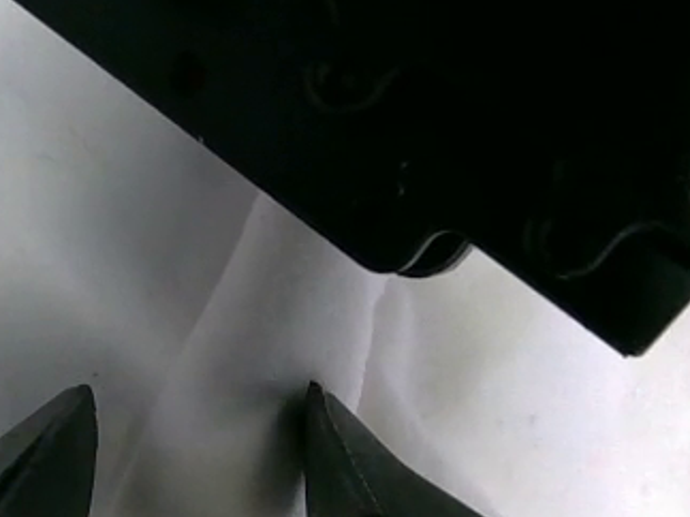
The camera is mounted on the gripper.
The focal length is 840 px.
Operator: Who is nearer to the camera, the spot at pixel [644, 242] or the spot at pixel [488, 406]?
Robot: The spot at pixel [644, 242].
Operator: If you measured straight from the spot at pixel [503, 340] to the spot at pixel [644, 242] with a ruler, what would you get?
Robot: 12.9 cm.
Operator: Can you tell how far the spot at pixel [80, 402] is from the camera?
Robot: 13.1 cm.
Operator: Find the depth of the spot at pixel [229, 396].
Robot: 15.7 cm.
